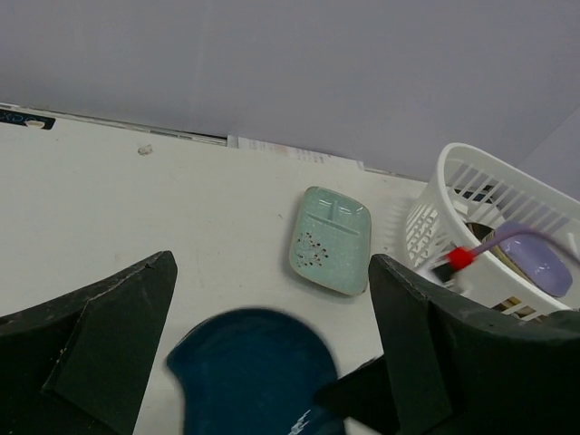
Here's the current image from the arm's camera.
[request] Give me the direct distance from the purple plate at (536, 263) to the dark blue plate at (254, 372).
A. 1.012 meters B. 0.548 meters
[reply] B
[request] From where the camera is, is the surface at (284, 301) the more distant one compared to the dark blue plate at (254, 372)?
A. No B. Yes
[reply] B
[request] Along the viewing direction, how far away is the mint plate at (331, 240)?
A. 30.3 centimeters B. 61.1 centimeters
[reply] B
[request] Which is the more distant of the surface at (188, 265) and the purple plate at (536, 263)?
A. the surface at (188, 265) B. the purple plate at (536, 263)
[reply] B
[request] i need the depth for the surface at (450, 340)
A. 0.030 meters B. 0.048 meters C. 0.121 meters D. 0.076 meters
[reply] D
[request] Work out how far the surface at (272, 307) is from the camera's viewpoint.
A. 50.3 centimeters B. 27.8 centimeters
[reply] A
